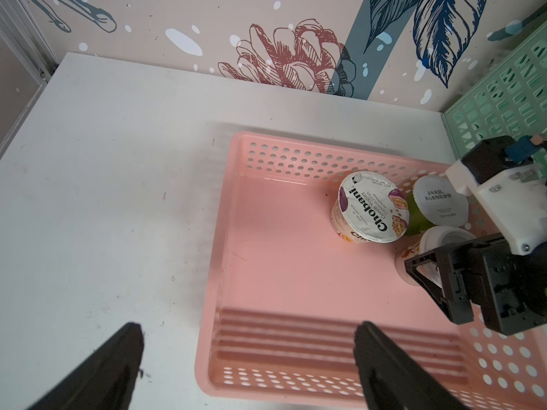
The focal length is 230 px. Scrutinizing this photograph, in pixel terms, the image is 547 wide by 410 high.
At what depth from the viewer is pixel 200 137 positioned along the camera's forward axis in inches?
14.60

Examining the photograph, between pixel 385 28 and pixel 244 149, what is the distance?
31.3cm

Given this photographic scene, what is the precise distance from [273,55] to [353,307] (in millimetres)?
407

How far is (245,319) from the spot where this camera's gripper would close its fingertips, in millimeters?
202

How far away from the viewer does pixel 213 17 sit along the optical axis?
363mm

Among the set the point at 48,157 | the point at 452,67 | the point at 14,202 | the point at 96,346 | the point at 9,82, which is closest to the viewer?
the point at 96,346

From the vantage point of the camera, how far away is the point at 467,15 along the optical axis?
0.386 meters

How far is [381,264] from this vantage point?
34.3 cm

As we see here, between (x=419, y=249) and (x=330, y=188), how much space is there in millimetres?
139

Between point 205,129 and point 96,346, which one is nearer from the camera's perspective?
point 96,346

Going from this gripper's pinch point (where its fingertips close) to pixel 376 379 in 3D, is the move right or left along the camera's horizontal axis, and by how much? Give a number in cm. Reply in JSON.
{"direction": "right", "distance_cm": 4.6}

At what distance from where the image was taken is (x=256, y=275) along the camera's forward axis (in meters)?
0.301

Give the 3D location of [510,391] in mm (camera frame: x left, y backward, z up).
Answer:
(-244, -271, -181)

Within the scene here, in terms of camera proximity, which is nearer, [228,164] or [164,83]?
[228,164]

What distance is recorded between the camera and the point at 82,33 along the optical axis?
1.197ft

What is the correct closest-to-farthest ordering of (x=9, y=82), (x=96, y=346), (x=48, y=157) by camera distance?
(x=96, y=346), (x=48, y=157), (x=9, y=82)

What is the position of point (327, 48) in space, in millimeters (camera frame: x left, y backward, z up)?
(-92, -414, 259)

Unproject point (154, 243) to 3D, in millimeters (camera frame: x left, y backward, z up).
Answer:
(159, -291, -48)

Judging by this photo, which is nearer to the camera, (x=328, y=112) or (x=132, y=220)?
(x=132, y=220)

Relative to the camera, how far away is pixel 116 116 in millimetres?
355

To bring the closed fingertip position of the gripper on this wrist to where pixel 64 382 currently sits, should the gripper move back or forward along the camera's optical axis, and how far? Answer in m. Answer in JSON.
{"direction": "back", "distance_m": 0.036}

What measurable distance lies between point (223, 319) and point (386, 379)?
228 millimetres

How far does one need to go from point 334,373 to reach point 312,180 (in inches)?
9.17

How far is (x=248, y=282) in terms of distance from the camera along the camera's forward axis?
0.296 metres

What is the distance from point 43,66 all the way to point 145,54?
0.623 ft

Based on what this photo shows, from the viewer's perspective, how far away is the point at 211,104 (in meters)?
0.404

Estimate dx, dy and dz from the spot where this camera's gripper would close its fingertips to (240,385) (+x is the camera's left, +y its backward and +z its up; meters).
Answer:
(0.019, -0.100, -0.095)
